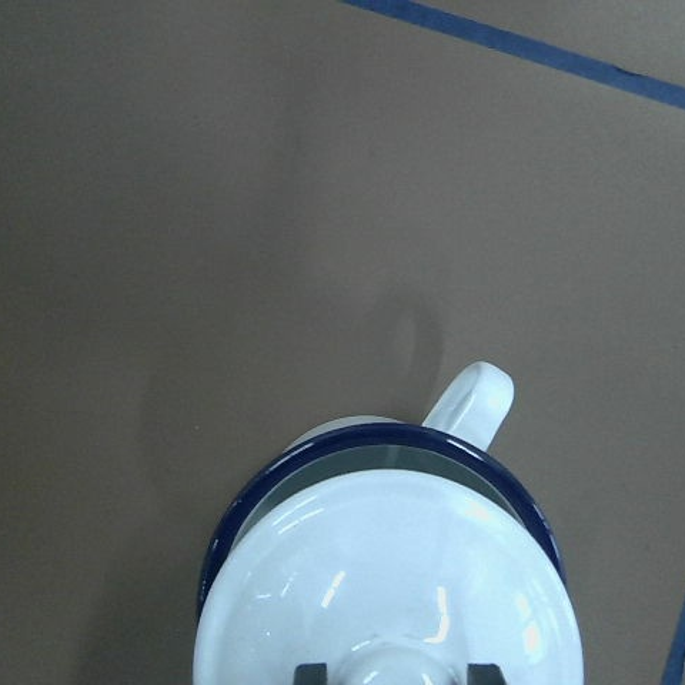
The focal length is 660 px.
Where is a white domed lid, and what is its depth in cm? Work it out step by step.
Location: (384, 574)
Edges: (217, 577), (558, 577)
Size in the image = 558 - 217 = 341 px
True size ≈ 8.5 cm
Depth = focal length × true size / size in the image = 660 × 8.5 / 341 = 16.5 cm
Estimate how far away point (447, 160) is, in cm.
29.9
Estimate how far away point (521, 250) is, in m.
0.30
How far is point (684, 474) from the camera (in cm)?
30.1
